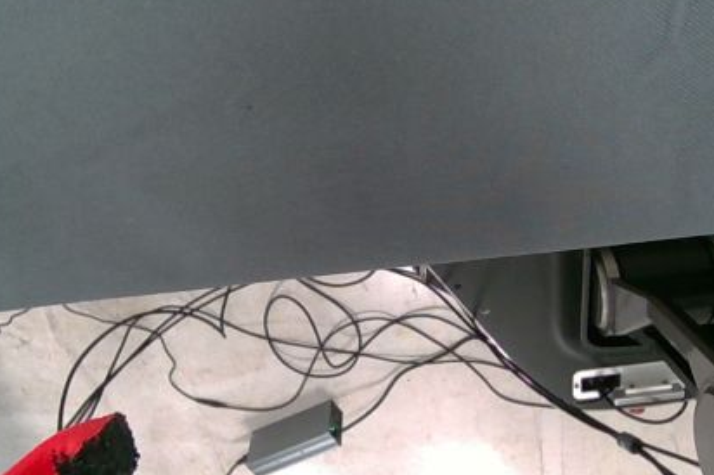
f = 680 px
What's the biggest dimension of the small grey box? [m] No need to be exact. Answer: 0.2
With the gripper opened to 0.072m, will the small grey box fit between the fingers? True or false? Answer: false
Compute the depth of the small grey box in camera coordinates. [m] No need to be exact. Answer: 1.5
